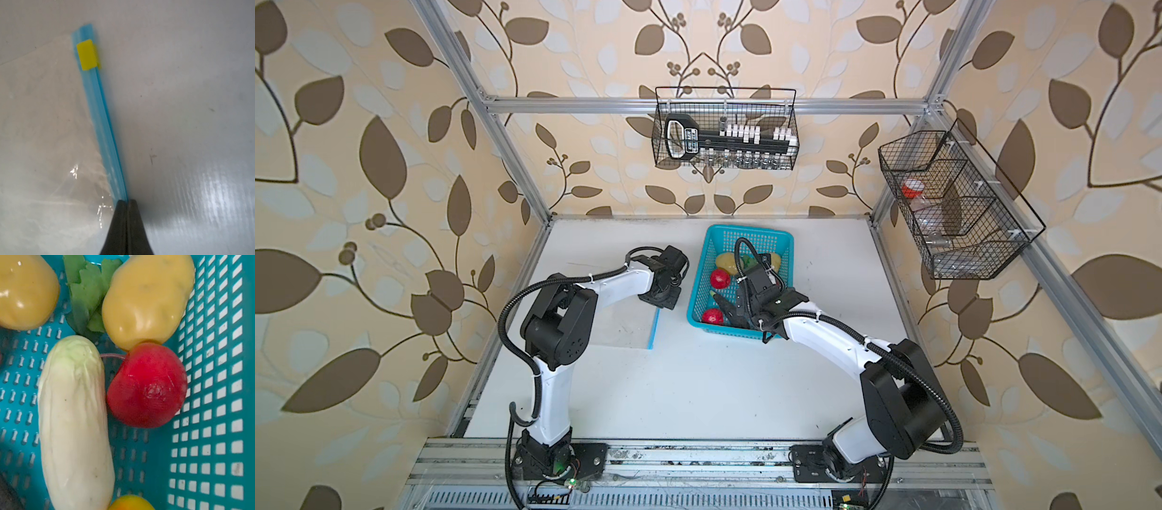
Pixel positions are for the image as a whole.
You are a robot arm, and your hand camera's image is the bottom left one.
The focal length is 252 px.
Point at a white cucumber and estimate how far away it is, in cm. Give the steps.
Location: (74, 431)
Endpoints: (40, 437), (108, 429)
Span in pixels = sqrt((108 - 40)^2 + (437 - 429)^2) = 68 px
True span: about 4.6 cm
Distance = focal length * true span / span in pixels = 252 * 4.6 / 68 = 17.0 cm
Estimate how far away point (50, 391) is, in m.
0.17
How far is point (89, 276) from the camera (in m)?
0.23
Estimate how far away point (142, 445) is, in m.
0.21
